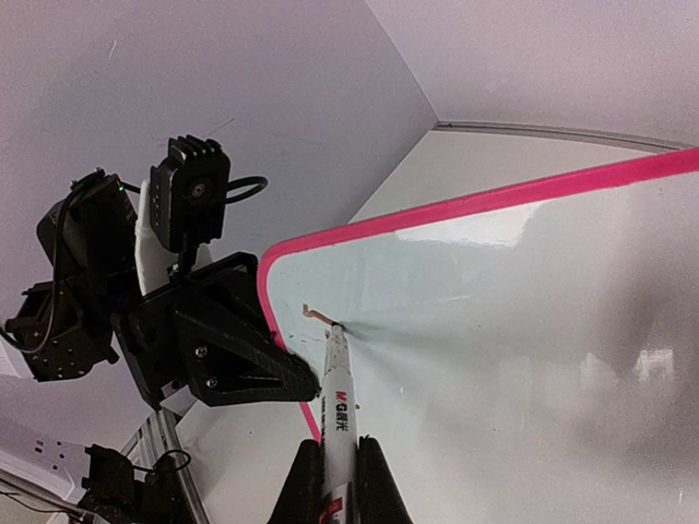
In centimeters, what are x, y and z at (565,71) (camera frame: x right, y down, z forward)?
(30.6, -26.2, 40.6)

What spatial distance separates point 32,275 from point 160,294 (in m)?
0.41

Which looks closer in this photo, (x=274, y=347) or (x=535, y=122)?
(x=274, y=347)

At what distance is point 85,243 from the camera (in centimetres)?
20.9

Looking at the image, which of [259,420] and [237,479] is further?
[259,420]

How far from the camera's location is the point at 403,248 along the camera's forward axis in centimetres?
11.2

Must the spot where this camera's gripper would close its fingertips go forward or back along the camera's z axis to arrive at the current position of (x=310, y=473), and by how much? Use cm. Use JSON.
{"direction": "back", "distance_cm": 1.9}

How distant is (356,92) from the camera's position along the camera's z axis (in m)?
0.60

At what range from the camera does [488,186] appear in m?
0.49

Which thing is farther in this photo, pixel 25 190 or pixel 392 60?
pixel 392 60

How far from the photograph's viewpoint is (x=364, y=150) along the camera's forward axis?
64.2 centimetres

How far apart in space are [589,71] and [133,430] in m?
0.91

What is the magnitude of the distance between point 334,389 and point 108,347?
0.22 metres

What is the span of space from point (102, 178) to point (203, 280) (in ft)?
0.38

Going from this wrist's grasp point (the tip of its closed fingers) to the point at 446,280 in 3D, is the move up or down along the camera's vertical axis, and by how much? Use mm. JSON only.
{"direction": "up", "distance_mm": 46}

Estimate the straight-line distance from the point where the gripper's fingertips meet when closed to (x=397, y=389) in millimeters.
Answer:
47

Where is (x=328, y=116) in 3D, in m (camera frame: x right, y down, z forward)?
(-0.022, -0.242, 0.589)

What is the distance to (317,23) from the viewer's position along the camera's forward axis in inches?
20.79

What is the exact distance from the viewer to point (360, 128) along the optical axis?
625 mm

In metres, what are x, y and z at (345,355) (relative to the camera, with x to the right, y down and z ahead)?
(0.001, 0.031, 0.123)

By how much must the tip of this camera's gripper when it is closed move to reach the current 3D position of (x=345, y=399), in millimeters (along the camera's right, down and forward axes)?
(-1, -13, 7)

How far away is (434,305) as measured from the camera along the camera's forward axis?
11.3cm

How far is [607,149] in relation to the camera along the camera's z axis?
39.5 centimetres

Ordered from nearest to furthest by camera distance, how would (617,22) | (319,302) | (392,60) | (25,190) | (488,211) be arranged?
(488,211)
(319,302)
(617,22)
(25,190)
(392,60)

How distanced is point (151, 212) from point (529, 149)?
50.5 cm

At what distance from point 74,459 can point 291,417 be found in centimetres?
27.6

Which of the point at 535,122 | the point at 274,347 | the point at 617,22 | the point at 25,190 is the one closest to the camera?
the point at 274,347
